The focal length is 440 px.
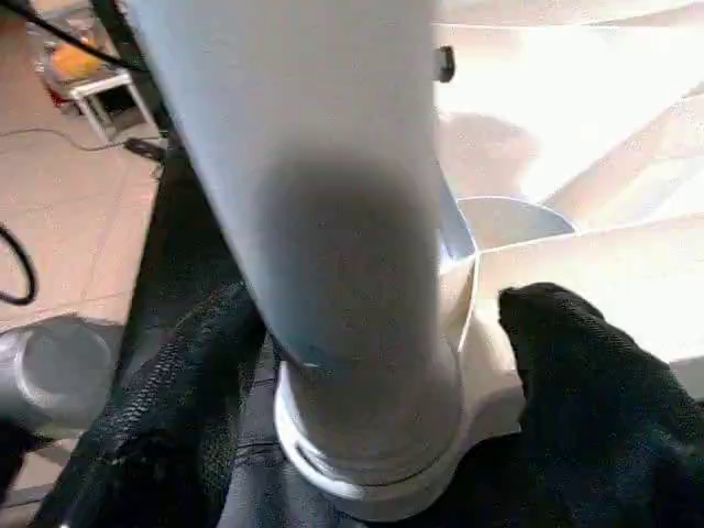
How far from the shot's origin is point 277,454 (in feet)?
0.567

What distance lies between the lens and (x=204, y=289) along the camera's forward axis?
0.241 metres

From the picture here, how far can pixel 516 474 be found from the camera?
15.6cm

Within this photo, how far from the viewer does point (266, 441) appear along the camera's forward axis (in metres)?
0.177

